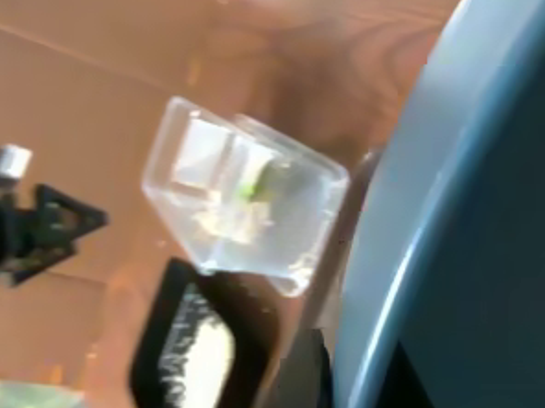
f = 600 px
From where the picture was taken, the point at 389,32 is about 0.578 m away.
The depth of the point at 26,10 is 0.998 m.
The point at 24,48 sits 1.012 m from the camera.
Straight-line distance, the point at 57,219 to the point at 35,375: 0.684 m.
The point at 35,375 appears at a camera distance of 1.189 m.
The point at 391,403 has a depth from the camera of 0.068 m.
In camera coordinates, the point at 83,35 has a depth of 1.038 m.
